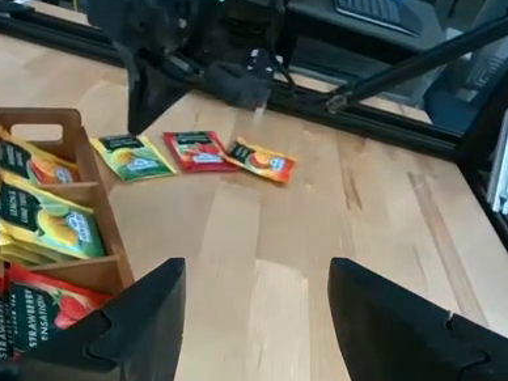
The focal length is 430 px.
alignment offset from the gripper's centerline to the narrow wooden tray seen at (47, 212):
left: 4.6 inches, then down: 1.8 inches
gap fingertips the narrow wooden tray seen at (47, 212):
8.1 inches
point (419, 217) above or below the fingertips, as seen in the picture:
above
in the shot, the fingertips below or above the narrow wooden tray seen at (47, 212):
below
